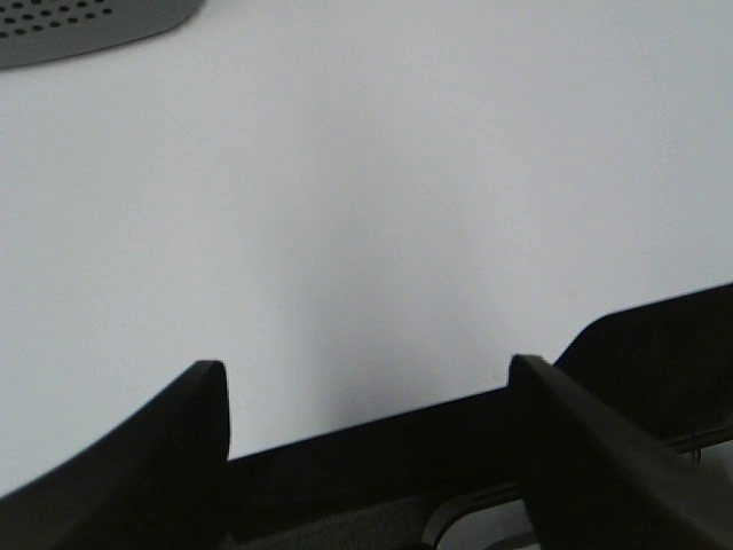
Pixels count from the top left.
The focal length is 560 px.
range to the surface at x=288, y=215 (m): 0.345
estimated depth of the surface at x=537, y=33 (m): 0.376
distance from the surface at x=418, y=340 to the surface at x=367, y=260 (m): 0.056
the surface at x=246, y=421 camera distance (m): 0.314
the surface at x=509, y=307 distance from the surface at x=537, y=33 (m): 0.184
